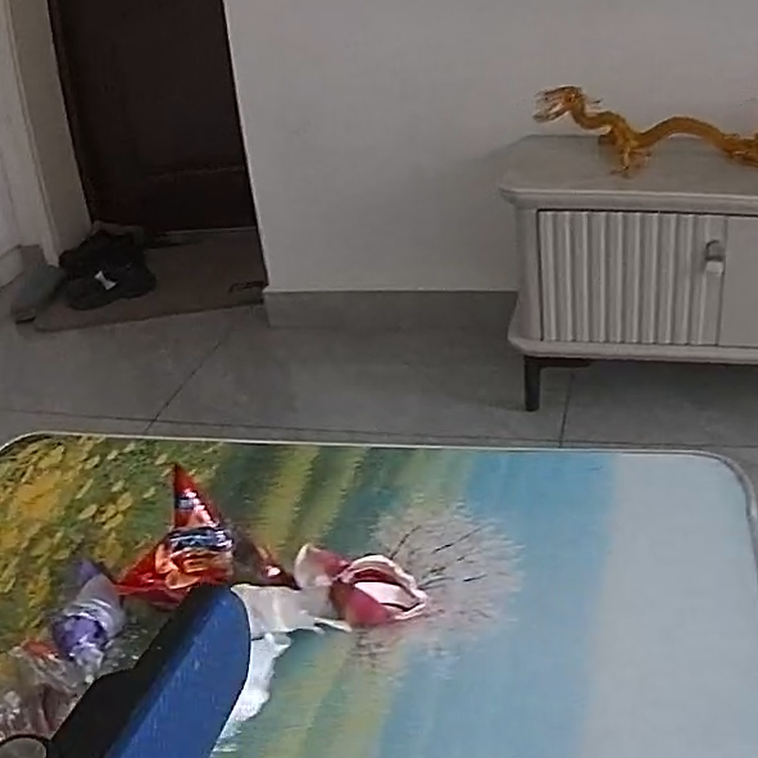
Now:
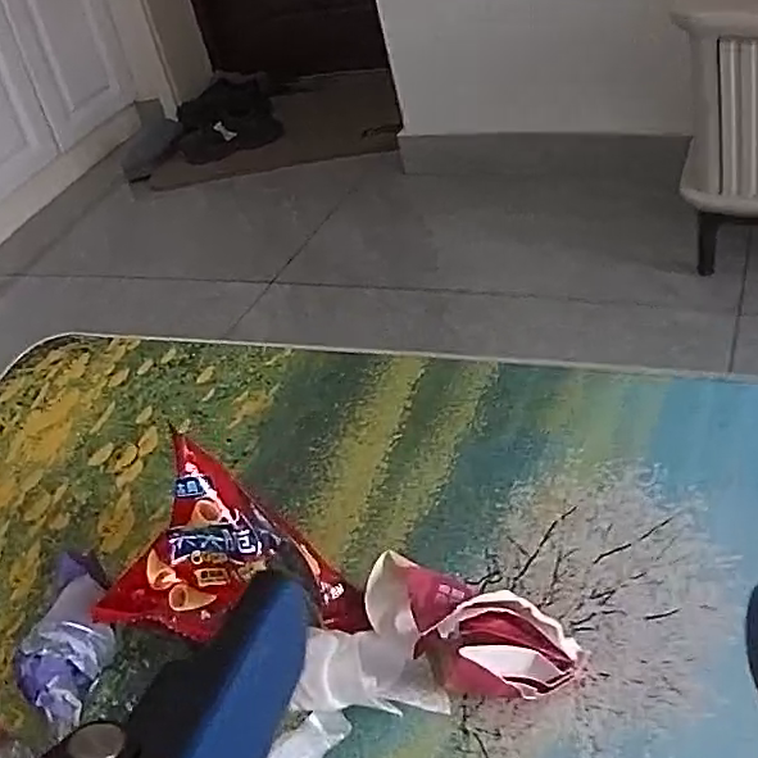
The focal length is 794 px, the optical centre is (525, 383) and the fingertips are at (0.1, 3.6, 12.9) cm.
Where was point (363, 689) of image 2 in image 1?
[300, 615]
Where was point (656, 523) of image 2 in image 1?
[469, 532]
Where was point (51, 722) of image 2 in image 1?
[82, 667]
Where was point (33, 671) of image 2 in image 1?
[73, 628]
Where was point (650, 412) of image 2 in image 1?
[465, 474]
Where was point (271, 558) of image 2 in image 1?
[234, 552]
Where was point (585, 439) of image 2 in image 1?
[424, 488]
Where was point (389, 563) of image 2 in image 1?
[308, 552]
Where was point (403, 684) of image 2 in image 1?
[321, 615]
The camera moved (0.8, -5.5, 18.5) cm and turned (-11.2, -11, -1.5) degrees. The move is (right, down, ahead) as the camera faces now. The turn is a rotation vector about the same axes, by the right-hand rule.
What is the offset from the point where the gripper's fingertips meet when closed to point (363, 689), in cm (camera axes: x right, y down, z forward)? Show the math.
Match in image 1: (300, 615)
Lens distortion: significant, but it mostly cancels in the depth
Corrected for the turn = (300, 615) rotated by (11.2, 11, 1.5) degrees = (460, 445)
Disparity in y = 445 - 689 = -244 px
Pixels from centre = 445 - 383 = 62 px
Depth = (focal length × move down - pixels from centre × move ahead) / disparity = (794 × (-5.5) - 62 × 18.5) / (-244) = (-4367 - 1147) / (-244) = -5514 / (-244) = 22.6 cm
Right of the camera ≈ -5.0 cm
Down from the camera ≈ 9.3 cm
From the fingertips = (right, down, depth) - fingertips = (-5.0, 9.3, 22.6) - (0.1, 3.6, 12.9) = (-5.1, 5.7, 9.7) cm
Is that point where the fingertips would close? no
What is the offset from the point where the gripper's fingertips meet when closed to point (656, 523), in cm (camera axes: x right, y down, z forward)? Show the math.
Match in image 1: (469, 532)
Lens distortion: small
Corrected for the turn = (469, 532) rotated by (11.2, 11, 1.5) degrees = (620, 375)
Disparity in y = 375 - 523 = -148 px
Pixels from centre = 375 - 383 = -8 px
Depth = (focal length × move down - pixels from centre × move ahead) / disparity = (794 × (-5.5) - (-8) × 18.5) / (-148) = (-4367 - (-148)) / (-148) = -4219 / (-148) = 28.5 cm
Right of the camera ≈ 4.8 cm
Down from the camera ≈ 5.2 cm
From the fingertips = (right, down, depth) - fingertips = (4.8, 5.2, 28.5) - (0.1, 3.6, 12.9) = (4.7, 1.6, 15.6) cm
Is that point where the fingertips would close? no
